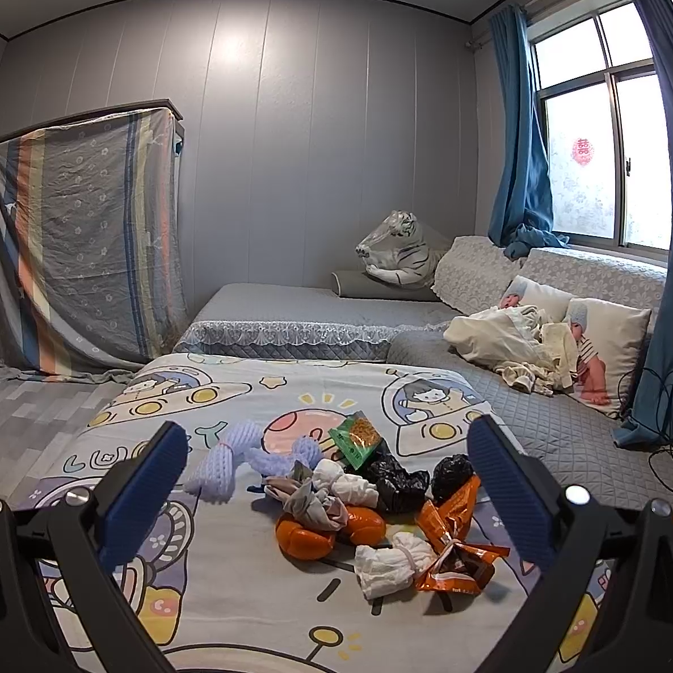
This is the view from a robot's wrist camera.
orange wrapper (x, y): 457,558
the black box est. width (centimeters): not found
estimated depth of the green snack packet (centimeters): 46.4
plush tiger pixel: 397,251
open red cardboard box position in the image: not found
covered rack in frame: yes
